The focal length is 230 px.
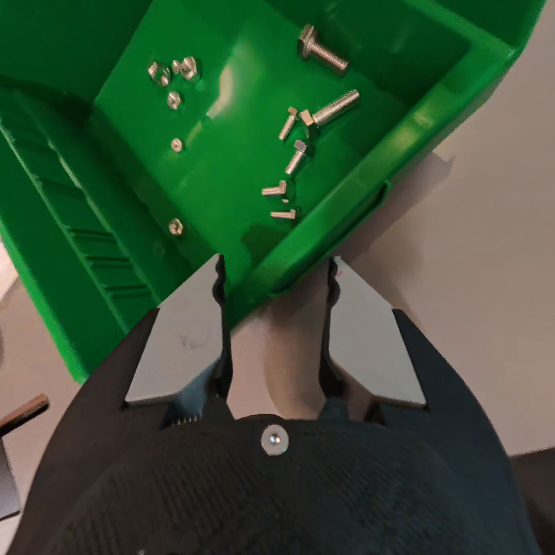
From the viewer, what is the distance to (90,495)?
4.2 cm

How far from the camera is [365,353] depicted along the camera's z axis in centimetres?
7.3

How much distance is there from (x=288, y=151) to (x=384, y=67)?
0.070 m

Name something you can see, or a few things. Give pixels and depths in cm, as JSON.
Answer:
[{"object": "largest", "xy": [323, 51], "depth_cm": 15.2}, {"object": "green bin", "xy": [369, 186], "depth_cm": 10.3}]

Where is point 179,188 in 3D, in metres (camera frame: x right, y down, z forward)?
(-0.086, -0.078, 0.204)

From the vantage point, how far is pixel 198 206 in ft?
0.648

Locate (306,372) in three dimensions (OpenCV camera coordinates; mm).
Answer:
(21, 68, 167)

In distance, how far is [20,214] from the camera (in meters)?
0.136

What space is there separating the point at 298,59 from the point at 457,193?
0.466 feet

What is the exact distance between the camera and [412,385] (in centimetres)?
6.4

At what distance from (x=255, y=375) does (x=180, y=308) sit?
113 millimetres

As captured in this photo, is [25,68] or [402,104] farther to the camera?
[25,68]

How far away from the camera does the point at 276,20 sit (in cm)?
17.0

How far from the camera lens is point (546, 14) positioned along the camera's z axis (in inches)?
4.84

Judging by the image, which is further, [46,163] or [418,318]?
[46,163]

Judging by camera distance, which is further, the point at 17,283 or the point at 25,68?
the point at 17,283

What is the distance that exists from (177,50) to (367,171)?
22.0 cm

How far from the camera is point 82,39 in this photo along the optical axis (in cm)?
20.2
